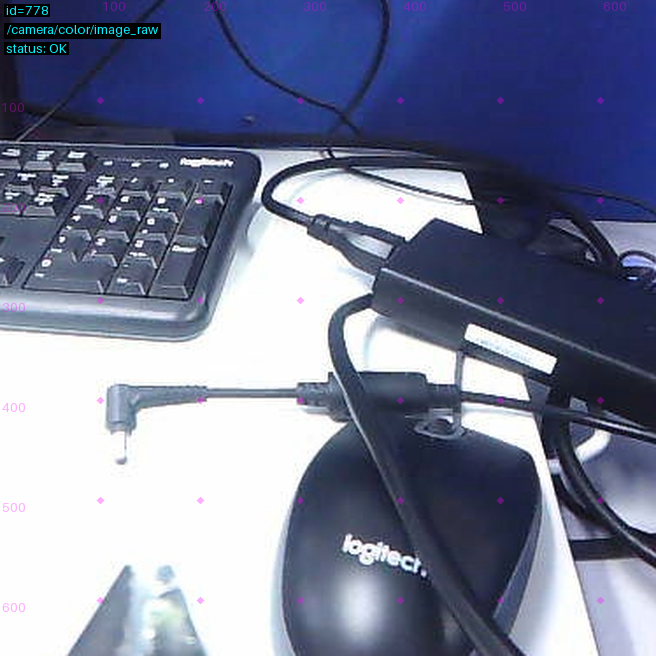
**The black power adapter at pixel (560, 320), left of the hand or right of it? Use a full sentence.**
With the gripper as reference, the black power adapter at pixel (560, 320) sits to the right.

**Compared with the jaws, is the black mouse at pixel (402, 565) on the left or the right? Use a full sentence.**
The lateral correction needed for the black mouse at pixel (402, 565) is to the right.

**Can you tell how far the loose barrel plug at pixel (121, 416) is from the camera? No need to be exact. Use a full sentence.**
The depth of the loose barrel plug at pixel (121, 416) is 28 cm.

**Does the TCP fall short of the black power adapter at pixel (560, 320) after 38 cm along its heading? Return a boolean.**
false

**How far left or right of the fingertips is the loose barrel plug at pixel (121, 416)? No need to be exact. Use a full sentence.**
The horizontal offset in the image from the tool tip to the loose barrel plug at pixel (121, 416) is 3 cm left.

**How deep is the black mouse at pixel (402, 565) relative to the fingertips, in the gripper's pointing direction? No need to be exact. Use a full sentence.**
The axial distance from the jaws to the black mouse at pixel (402, 565) is 6 cm.

